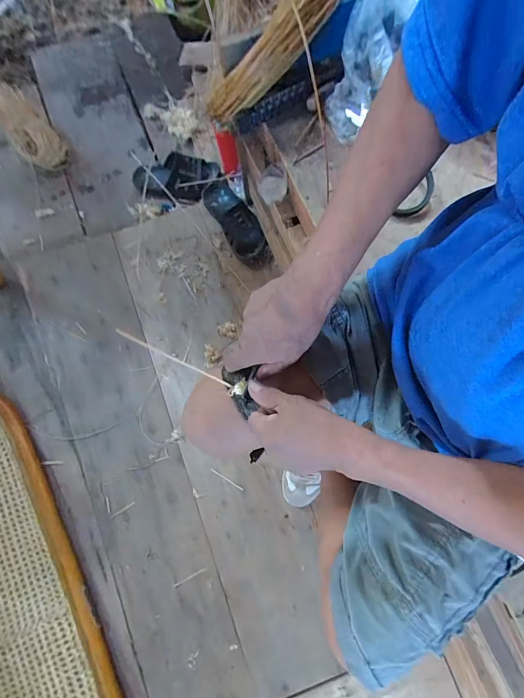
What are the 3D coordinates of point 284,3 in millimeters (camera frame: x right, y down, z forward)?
(40, -485, 557)

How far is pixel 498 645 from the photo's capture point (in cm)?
40.4

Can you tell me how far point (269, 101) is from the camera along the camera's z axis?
641 mm

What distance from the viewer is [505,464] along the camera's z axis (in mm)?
248

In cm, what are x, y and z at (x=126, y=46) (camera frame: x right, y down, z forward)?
(-40.6, -91.5, 122.5)

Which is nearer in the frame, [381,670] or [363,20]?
[381,670]

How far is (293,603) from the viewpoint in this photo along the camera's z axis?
2.023 feet

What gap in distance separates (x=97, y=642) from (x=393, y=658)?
661 millimetres

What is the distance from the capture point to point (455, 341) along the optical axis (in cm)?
25.8

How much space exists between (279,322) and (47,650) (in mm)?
837

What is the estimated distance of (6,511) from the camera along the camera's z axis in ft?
2.34

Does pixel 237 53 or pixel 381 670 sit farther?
pixel 237 53

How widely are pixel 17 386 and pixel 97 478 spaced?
317mm

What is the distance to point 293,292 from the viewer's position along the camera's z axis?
0.32 meters

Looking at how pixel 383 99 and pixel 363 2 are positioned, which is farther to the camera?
pixel 363 2

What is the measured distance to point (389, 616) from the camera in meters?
0.30

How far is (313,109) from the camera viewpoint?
2.148 feet

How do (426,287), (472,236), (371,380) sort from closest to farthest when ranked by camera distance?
(472,236)
(426,287)
(371,380)

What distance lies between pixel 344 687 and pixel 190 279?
3.316 ft

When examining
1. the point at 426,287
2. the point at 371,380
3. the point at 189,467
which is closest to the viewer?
the point at 426,287

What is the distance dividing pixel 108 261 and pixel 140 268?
0.07 meters

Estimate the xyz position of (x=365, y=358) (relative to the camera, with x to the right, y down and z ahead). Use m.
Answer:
(0.118, 0.015, 0.354)

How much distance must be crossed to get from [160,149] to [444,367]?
3.585 feet
